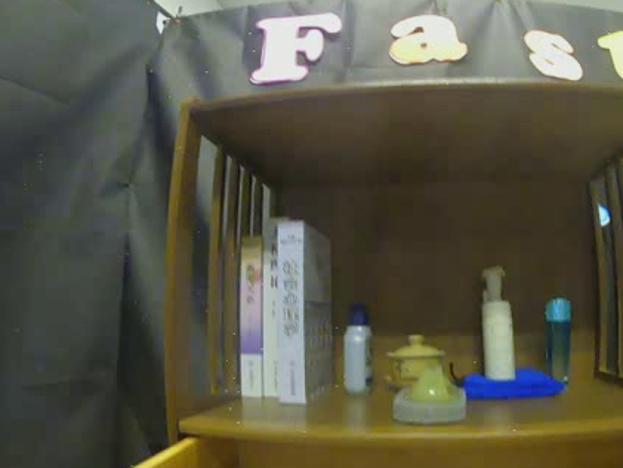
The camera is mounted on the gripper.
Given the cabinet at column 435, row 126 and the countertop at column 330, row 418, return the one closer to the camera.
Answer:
Closer: the countertop
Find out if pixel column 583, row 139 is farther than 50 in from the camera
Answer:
no
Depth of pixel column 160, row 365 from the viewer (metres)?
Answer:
It's roughly 1.044 m from the lens.
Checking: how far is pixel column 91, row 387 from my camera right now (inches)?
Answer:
Roughly 36.6 in.
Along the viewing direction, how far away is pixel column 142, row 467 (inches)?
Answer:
13.6 in.
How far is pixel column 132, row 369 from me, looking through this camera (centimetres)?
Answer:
Estimated at 105.0 cm.
